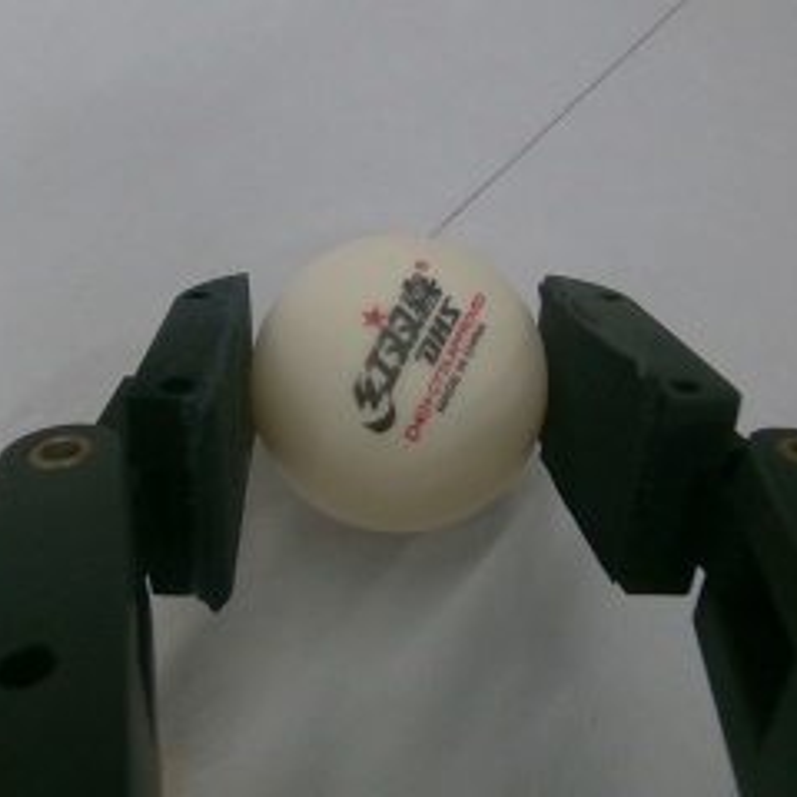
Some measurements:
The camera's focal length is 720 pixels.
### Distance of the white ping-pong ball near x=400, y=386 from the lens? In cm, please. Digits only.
9.0

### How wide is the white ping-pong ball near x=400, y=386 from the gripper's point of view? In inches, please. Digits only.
1.6

